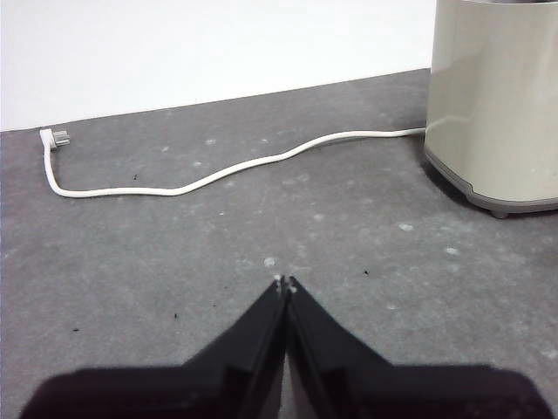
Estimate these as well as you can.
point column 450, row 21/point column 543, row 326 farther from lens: Point column 450, row 21
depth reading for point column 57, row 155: 59.1 centimetres
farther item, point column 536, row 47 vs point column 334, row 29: Point column 334, row 29
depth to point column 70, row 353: 27.4 centimetres
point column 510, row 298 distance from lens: 27.0 centimetres
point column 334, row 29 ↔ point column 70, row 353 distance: 66.5 centimetres
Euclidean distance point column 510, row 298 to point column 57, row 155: 60.4 centimetres
